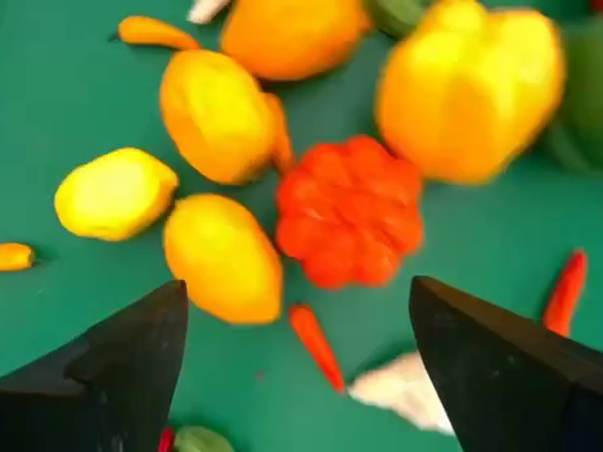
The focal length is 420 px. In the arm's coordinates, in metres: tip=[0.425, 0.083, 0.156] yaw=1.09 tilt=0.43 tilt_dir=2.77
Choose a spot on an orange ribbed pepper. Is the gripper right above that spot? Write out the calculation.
Orange ribbed pepper: pixel (351, 208)
Going straight down, the gripper lands at: (280, 278)
Error right in the image ≈ 0.036 m
Error up in the image ≈ 0.035 m
Image right, in the arm's axes = (cos(yaw), sin(yaw)) = (cos(1.09), sin(1.09)) = (0.462, 0.887)
Image up, in the arm's axes = (-sin(yaw), cos(yaw)) = (-0.887, 0.462)
Move = error right · image right + error up · image up = 0.036 · (0.462, 0.887) + 0.035 · (-0.887, 0.462) = (-0.014, 0.048) m
New position = tip + move = (0.425, 0.083) + (-0.014, 0.048) = (0.411, 0.131) m
Distance to move = √((-0.014)² + 0.048²) = 0.050 m
Lined up (within 0.02 m)? 0.050 ≥ 0.02, so no
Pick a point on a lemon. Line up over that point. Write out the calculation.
Lemon: pixel (223, 254)
Going straight down, the gripper lands at: (280, 278)
Error right in the image ≈ -0.029 m
Error up in the image ≈ 0.013 m
Image right, in the arm's axes = (cos(yaw), sin(yaw)) = (cos(1.09), sin(1.09)) = (0.462, 0.887)
Image up, in the arm's axes = (-sin(yaw), cos(yaw)) = (-0.887, 0.462)
Move = error right · image right + error up · image up = -0.029 · (0.462, 0.887) + 0.013 · (-0.887, 0.462) = (-0.025, -0.020) m
New position = tip + move = (0.425, 0.083) + (-0.025, -0.020) = (0.400, 0.063) m
Distance to move = √((-0.025)² + (-0.020)²) = 0.032 m
Lined up to begin with (within 0.02 m)? 0.032 ≥ 0.02, so no
